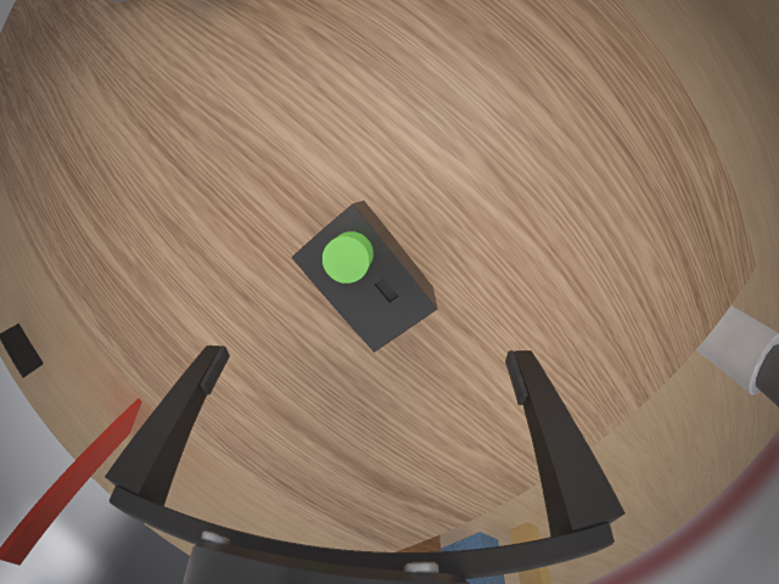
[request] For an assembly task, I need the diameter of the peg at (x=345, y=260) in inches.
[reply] 1
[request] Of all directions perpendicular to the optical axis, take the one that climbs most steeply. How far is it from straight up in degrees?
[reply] 71
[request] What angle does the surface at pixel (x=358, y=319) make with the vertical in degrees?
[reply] 90
